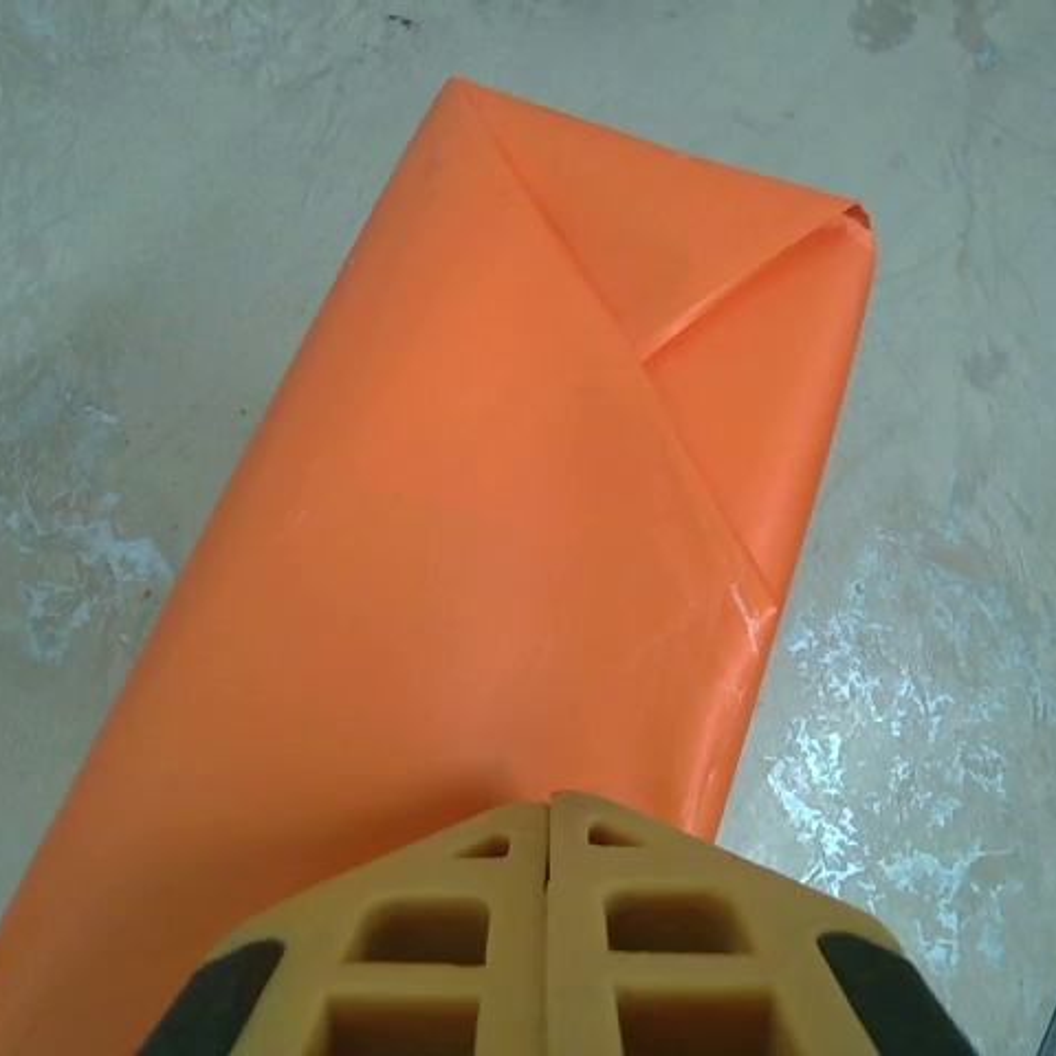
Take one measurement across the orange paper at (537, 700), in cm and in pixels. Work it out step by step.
Real span ≈ 6.7 cm
Endpoints: (208, 529), (725, 798)
Span in the image = √((725 - 208)² + (798 - 529)²) = 583 px
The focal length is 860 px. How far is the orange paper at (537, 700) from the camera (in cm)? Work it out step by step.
Depth = focal length × real span / span in the image = 860 × 6.7 / 583 = 9.9 cm
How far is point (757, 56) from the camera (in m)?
0.347
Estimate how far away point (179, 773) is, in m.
0.087
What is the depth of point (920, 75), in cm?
36.6
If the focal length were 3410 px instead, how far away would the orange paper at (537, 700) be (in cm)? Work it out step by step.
Depth = focal length × real span / span in the image = 3410 × 6.7 / 583 = 39.2 cm
